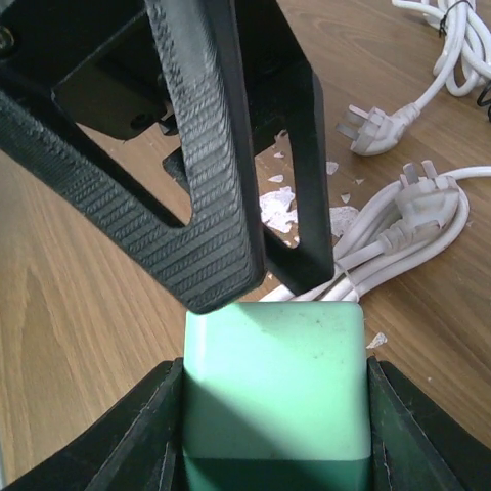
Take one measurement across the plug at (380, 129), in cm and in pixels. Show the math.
Real size ≈ 4.8 cm
Edges: (339, 131), (405, 129)
Apparent size = √((405 - 339)² + (131 - 129)²) = 66 px
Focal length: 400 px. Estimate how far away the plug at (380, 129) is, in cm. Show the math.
Distance from the camera = focal length · real size / apparent size = 400 · 4.8 / 66 = 29.1 cm
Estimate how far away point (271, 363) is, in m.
0.086
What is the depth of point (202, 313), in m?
0.070
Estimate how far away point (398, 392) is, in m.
0.074
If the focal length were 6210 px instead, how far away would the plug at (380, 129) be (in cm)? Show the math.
Distance from the camera = focal length · real size / apparent size = 6210 · 4.8 / 66 = 451.6 cm
